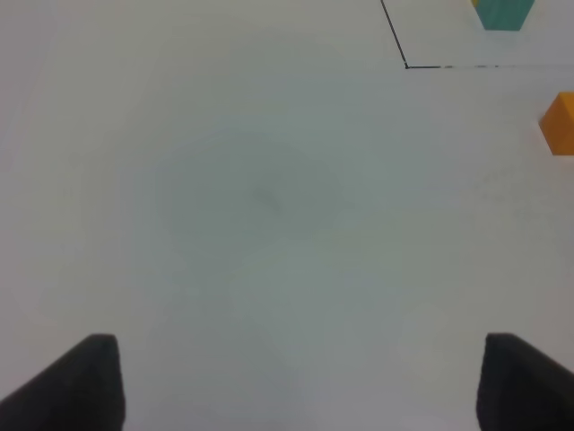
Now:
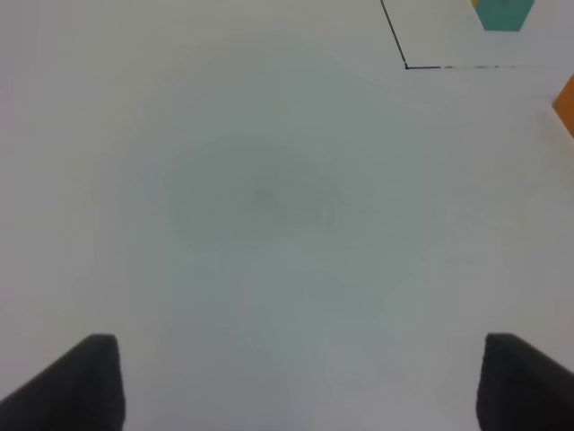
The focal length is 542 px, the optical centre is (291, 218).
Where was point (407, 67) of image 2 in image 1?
[407, 67]
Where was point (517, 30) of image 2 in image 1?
[518, 29]
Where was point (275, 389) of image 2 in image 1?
[274, 388]
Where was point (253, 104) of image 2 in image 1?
[253, 103]
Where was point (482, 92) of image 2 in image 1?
[481, 91]
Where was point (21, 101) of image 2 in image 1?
[20, 98]
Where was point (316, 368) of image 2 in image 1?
[315, 367]
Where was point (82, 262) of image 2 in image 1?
[81, 260]
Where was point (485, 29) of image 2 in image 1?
[485, 28]
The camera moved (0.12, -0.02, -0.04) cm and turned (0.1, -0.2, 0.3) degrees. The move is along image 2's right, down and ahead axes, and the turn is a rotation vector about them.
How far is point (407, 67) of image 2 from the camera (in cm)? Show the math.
Same point in image 1: (407, 67)
Lens distortion: small
With the camera's turn undone = (407, 67) rotated by (-0.1, 0.2, -0.3) degrees = (408, 67)
Parallax in x = 408 − 407 = 1 px, too small to triangulate
Depth ≈ 53.9 cm
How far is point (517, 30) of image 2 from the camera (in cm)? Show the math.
Same point in image 1: (518, 29)
Lens distortion: small
With the camera's turn undone = (518, 29) rotated by (-0.1, 0.2, -0.3) degrees = (519, 29)
Parallax in x = 519 − 517 = 2 px, too small to triangulate
Depth ≈ 58.6 cm
